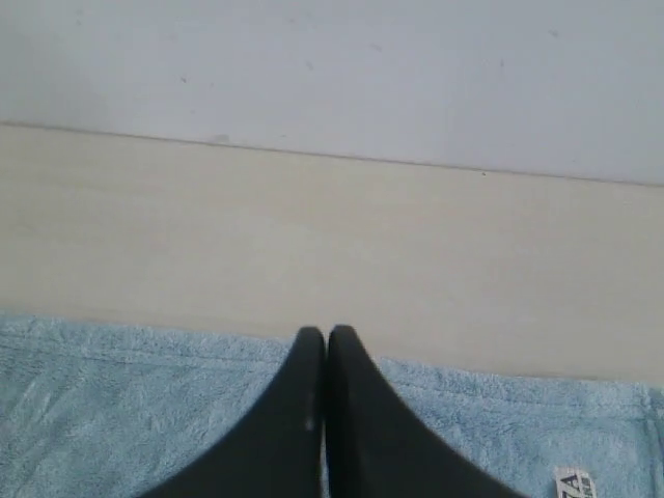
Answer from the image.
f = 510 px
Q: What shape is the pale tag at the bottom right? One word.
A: Rectangular
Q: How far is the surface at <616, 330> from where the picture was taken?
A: ~318 mm
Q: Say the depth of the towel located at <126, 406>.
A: ~309 mm
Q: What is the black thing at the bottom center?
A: It is the robot's or hand-held gripper, with two dark fingers close together.
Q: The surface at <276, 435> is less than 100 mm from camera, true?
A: yes
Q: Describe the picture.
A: A black gripper points over a light blue towel lying on a pale beige surface, with a plain whitish area behind it.
